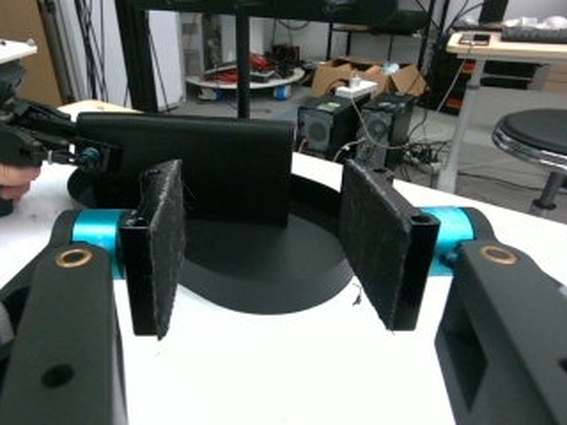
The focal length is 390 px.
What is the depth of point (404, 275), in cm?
7.7
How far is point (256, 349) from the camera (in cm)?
23.7
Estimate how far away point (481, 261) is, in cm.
6.7
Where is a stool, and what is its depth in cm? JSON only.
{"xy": [553, 137], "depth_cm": 80.7}
